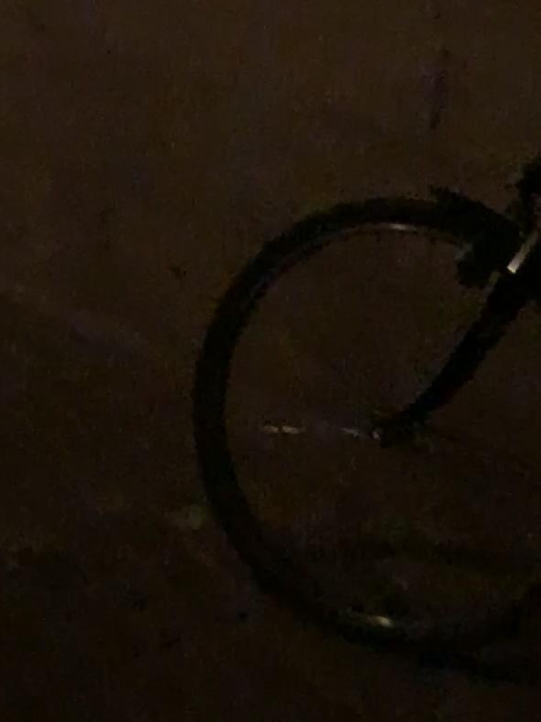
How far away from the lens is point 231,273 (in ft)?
9.90

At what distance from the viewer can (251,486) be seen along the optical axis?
278cm

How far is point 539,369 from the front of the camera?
8.56 feet

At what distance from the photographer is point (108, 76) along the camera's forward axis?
3.13 m

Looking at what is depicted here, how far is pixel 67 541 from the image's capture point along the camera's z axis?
2.52 meters

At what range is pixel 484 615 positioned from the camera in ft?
7.79

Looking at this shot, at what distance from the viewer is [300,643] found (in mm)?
2299

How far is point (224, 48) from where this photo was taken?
9.50 feet

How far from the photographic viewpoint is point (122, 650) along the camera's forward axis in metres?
2.26
